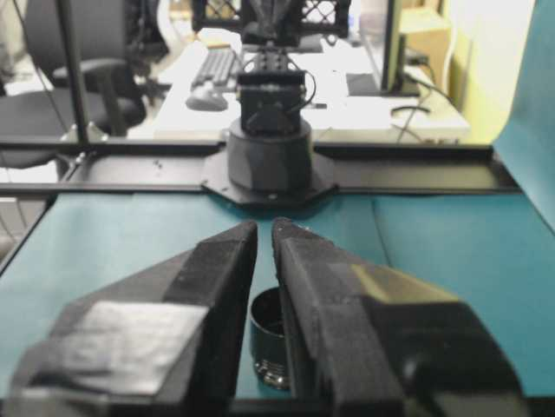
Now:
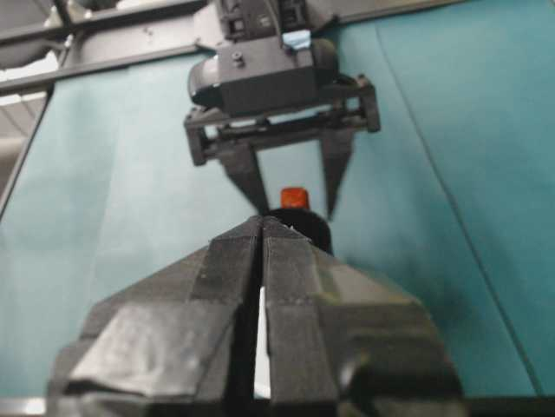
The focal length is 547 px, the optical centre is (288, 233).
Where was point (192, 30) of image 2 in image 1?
[200, 172]
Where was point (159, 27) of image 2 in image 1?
[169, 162]
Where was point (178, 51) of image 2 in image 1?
[183, 188]
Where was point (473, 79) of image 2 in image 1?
[460, 266]
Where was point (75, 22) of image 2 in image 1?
[91, 142]
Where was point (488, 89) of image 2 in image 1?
[473, 279]
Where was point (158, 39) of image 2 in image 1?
[166, 174]
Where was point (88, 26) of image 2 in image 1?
[102, 148]
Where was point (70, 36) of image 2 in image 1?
[83, 153]
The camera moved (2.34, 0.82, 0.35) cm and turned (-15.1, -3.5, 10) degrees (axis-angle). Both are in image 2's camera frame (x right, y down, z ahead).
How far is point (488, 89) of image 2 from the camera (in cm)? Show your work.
In image 1: (473, 279)
Lens distortion: small
Without the rotation = (473, 279) rotated by (15.1, 3.5, -10) degrees = (508, 96)
Shift in x = 508 - 488 = 20 px
Pixels from centre = 508 - 288 = 220 px
Depth = (focal length × move right - pixels from centre × move ahead) / shift = (547 × 2.34 - 220 × 0.35) / 20 = (1279.98 - 77) / 20 = 1202.98 / 20 = 60.1 cm
